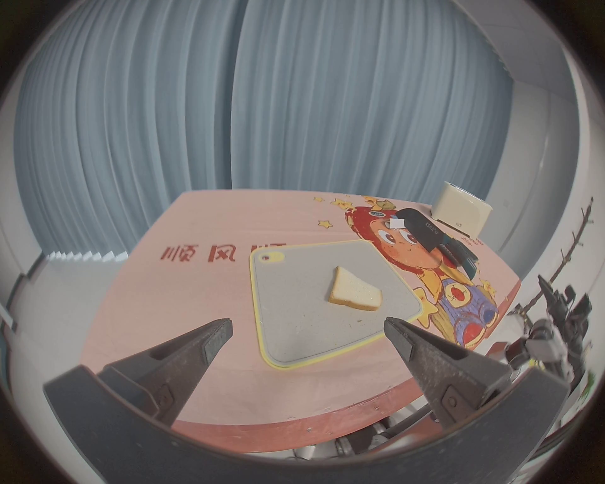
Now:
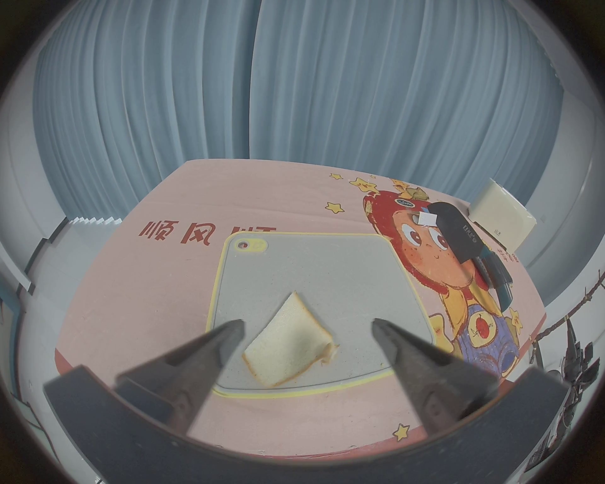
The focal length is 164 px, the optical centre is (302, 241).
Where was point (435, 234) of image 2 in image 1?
[405, 234]
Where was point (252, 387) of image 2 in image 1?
[306, 356]
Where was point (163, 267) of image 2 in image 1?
[197, 283]
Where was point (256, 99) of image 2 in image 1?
[236, 133]
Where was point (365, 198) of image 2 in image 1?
[346, 213]
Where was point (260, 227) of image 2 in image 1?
[273, 243]
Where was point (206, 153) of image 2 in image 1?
[189, 186]
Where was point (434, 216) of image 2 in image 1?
[402, 220]
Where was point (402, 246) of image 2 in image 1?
[382, 245]
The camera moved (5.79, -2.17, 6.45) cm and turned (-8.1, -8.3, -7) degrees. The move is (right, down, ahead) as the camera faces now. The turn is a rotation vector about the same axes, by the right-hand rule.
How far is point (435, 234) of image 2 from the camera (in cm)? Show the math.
Same point in image 1: (405, 234)
Lens distortion: too large to triangulate
Depth by eye ≈ 30.1 cm
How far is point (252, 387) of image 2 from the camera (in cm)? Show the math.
Same point in image 1: (306, 356)
Lens distortion: too large to triangulate
Depth by eye ≈ 10.9 cm
